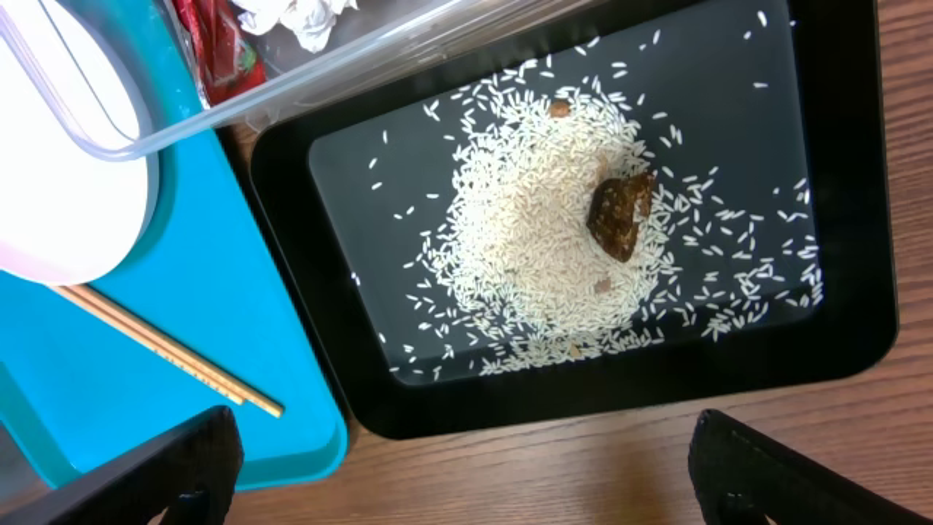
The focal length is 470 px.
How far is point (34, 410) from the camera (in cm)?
39.4
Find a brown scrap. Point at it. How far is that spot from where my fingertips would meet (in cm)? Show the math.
Where the fingertips would meet: at (461, 434), depth ≈ 9.5 cm
Brown scrap: at (623, 194), depth ≈ 21.6 cm
Ahead = object depth - fingertip depth = 21.6 - 9.5 = 12.1 cm
Right of the fingertips ≈ 7.4 cm
Down from the fingertips ≈ -6.5 cm
Total distance = sqrt(ahead^2 + right^2 + down^2) = sqrt(12.1^2 + 7.4^2 + (-6.5)^2) = 15.6 cm
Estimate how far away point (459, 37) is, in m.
0.232
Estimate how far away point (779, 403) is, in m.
0.264
